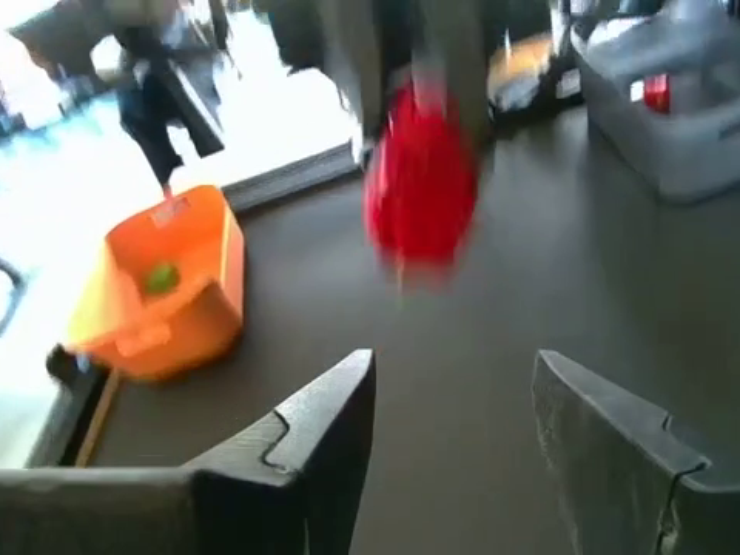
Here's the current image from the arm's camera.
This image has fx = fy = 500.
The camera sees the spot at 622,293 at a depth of 353 mm.
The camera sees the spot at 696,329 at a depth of 313 mm.
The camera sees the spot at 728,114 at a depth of 325 mm.
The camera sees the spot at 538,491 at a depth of 290 mm.
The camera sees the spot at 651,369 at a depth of 309 mm.
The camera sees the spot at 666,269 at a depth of 351 mm.
